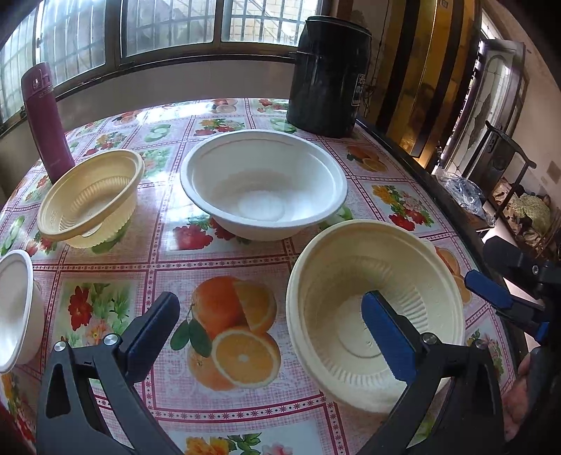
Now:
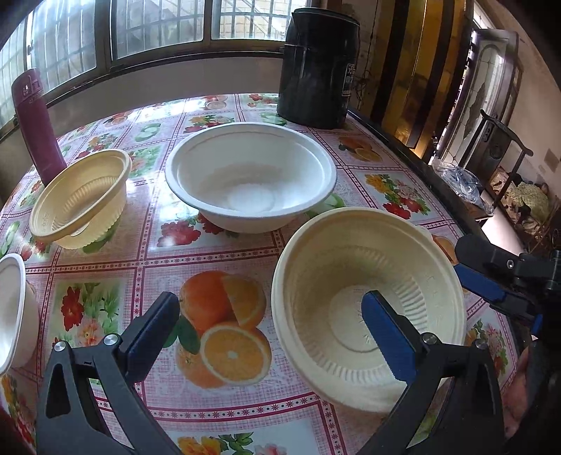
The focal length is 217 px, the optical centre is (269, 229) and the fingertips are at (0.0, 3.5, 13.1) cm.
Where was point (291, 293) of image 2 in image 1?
[303, 302]
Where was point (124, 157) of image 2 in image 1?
[137, 158]
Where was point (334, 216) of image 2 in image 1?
[344, 228]
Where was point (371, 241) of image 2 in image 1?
[378, 252]
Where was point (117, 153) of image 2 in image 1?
[129, 153]
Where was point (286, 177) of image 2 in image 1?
[296, 186]
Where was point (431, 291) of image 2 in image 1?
[433, 301]
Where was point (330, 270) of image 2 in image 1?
[340, 281]
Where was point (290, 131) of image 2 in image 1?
[300, 139]
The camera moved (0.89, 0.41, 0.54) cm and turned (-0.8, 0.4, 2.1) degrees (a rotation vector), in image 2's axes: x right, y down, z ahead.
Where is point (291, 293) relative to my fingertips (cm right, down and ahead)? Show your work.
Match in image 1: (303, 302)
Lens distortion: too large to triangulate
Depth ≈ 12.0 cm
Right of the camera ≈ 1.3 cm
Down from the camera ≈ 3.7 cm
Offset = (right, down, depth) − fingertips = (1.3, 3.7, 12.0) − (0.0, 3.5, 13.1) = (1.3, 0.2, -1.1) cm
Is that point where the fingertips would close? yes
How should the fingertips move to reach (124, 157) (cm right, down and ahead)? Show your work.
Match in image 1: (137, 158)
Lens distortion: too large to triangulate
Depth ≈ 18.6 cm
Right of the camera ≈ -15.6 cm
Down from the camera ≈ -7.8 cm
Offset = (right, down, depth) − fingertips = (-15.6, -7.8, 18.6) − (0.0, 3.5, 13.1) = (-15.6, -11.3, 5.5) cm
Is that point where the fingertips would close? no
